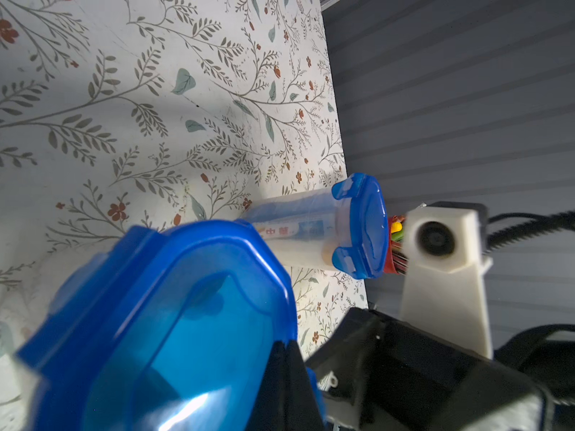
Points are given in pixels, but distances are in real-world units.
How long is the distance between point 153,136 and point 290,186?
20.5 cm

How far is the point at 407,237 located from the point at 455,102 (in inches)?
18.73

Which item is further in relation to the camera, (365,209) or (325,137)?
(325,137)

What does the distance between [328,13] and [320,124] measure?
0.284 metres

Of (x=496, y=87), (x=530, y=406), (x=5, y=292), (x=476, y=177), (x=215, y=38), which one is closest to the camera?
(x=530, y=406)

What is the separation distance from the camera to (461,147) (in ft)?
1.608

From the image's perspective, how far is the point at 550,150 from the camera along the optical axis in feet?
1.402

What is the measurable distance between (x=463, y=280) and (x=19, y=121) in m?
0.263

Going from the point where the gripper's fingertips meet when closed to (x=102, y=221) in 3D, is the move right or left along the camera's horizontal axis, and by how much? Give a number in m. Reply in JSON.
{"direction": "left", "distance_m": 0.131}

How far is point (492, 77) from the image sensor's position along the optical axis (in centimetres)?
44.2

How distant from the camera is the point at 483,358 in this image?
12.3 centimetres

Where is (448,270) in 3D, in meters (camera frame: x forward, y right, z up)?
(0.128, 0.083, -0.027)

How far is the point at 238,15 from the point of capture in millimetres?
299

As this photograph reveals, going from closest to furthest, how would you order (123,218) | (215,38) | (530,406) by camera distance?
(530,406), (123,218), (215,38)

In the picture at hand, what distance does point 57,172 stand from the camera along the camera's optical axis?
0.152 metres

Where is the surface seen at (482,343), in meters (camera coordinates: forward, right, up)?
(0.126, 0.099, -0.061)

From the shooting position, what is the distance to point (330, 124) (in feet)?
1.653

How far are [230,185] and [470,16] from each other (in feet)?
1.699

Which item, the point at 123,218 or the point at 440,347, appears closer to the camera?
the point at 440,347

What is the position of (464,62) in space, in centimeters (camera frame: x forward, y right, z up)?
(45.7, 32.7, 26.6)

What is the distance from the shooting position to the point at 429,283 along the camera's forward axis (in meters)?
0.137

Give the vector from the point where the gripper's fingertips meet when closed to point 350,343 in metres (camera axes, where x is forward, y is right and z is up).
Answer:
(0.042, 0.038, -0.017)

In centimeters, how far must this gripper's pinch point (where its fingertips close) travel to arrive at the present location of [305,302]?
30.2

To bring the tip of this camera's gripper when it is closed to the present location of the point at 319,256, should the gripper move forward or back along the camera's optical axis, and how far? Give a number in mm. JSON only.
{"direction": "forward", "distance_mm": 129}

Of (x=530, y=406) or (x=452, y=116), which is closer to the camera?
(x=530, y=406)

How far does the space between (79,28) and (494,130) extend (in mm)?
606

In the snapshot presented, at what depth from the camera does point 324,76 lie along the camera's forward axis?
495 mm
